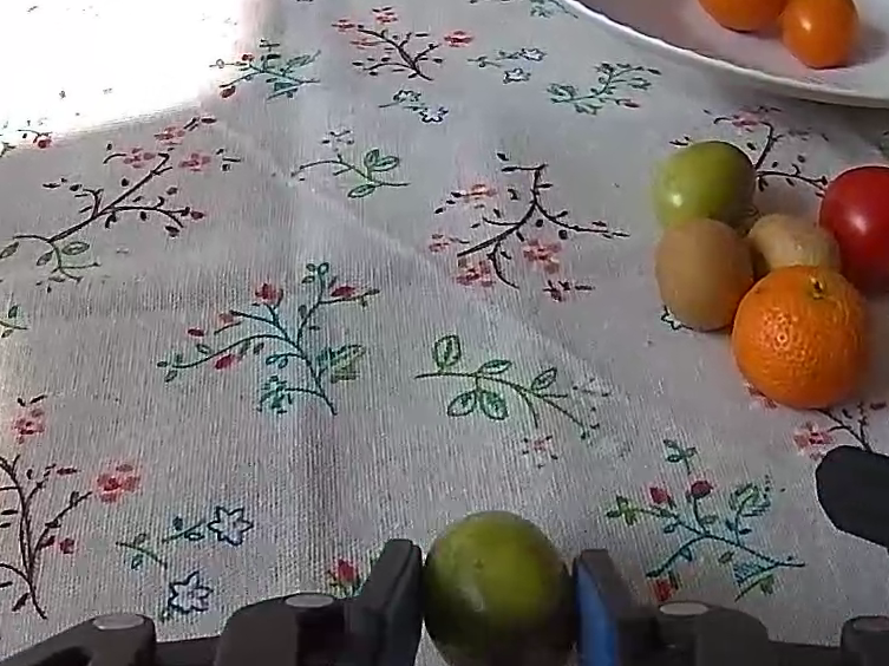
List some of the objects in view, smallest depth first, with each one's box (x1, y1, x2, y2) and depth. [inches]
- orange tangerine: [732, 266, 869, 411]; 7.7 in
- brown kiwi: [655, 220, 754, 332]; 8.5 in

